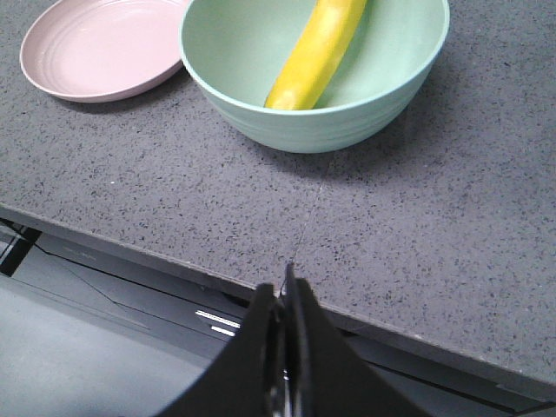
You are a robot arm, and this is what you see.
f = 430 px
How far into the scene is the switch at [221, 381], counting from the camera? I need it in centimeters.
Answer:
can't see any switch
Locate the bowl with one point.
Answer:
[347, 113]
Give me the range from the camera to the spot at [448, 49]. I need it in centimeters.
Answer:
41 centimeters
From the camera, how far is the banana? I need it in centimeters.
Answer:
34 centimeters
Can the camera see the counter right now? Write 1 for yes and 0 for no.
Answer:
1
